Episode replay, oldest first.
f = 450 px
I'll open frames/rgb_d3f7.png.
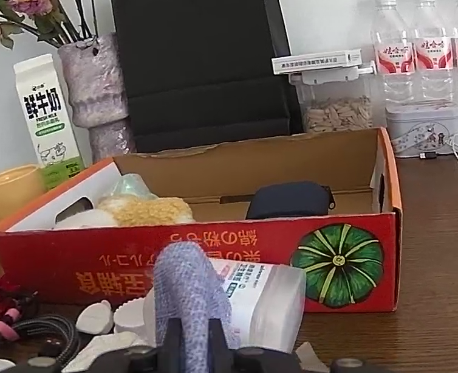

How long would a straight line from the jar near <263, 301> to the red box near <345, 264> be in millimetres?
64mm
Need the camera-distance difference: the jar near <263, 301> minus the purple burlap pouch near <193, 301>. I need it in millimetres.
98mm
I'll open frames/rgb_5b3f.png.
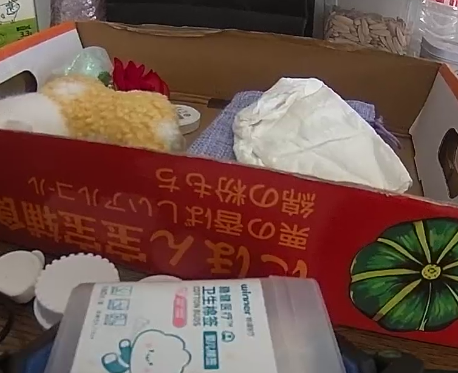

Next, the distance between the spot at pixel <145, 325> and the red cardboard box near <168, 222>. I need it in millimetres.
66mm
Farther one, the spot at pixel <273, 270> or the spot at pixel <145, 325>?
the spot at pixel <273, 270>
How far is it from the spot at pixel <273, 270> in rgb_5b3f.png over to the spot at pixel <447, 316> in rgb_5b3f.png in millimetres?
76mm
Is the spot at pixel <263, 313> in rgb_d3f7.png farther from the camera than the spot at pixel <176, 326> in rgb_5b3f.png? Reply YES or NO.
YES
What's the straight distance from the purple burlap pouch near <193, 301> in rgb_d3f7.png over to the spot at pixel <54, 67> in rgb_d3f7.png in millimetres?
668mm
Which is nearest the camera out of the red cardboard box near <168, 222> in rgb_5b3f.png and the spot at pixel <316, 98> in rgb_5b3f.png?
the red cardboard box near <168, 222> in rgb_5b3f.png
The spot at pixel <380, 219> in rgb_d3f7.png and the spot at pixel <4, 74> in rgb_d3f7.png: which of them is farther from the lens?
the spot at pixel <4, 74> in rgb_d3f7.png
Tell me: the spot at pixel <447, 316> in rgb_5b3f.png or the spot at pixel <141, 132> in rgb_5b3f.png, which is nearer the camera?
the spot at pixel <447, 316> in rgb_5b3f.png
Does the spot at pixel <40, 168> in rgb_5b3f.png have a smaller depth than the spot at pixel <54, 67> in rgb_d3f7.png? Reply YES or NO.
YES
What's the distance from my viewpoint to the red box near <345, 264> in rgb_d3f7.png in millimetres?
267mm
